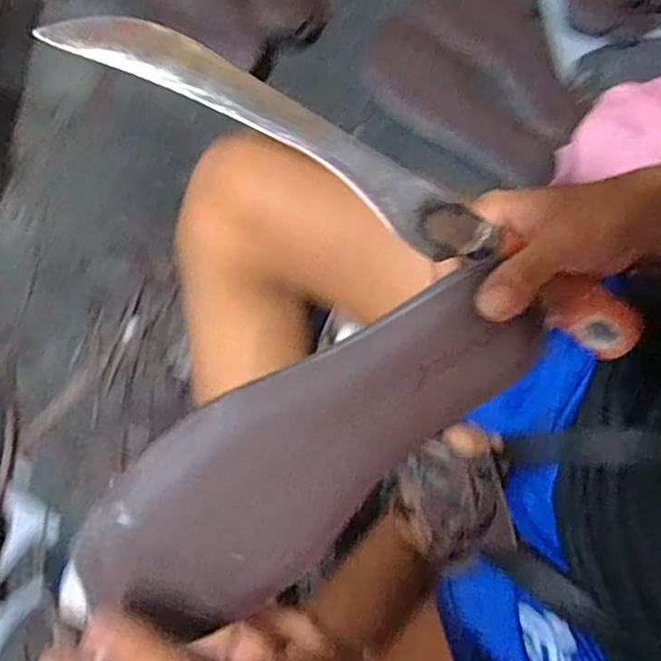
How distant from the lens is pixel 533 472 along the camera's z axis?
45.4cm

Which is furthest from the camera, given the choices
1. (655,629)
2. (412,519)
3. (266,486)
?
(412,519)

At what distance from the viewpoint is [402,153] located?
663 mm

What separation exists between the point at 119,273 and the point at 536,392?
1.509 feet

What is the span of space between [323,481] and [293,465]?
1.8 cm

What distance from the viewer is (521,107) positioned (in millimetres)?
658

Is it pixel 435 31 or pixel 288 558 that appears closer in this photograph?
pixel 288 558

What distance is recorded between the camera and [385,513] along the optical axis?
1.669 ft

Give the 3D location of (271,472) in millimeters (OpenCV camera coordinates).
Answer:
(-28, 67, 295)

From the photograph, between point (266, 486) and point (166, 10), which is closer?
point (266, 486)

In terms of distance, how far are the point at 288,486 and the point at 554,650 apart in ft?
0.829

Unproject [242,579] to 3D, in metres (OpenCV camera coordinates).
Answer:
(-0.041, 0.116, 0.292)

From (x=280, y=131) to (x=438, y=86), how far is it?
44.6 cm

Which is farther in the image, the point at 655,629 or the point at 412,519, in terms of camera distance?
the point at 412,519

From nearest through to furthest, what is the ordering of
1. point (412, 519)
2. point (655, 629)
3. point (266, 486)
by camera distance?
1. point (266, 486)
2. point (655, 629)
3. point (412, 519)

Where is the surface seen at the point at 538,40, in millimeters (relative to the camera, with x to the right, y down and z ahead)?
(243, -339, 688)

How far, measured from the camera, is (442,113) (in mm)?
659

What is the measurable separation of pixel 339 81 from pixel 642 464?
49.7 cm

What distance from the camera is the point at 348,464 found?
30.6cm

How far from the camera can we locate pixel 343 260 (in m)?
0.435

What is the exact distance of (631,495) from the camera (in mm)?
381

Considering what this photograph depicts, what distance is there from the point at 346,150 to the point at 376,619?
1.126ft

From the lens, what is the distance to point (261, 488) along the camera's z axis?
294 millimetres
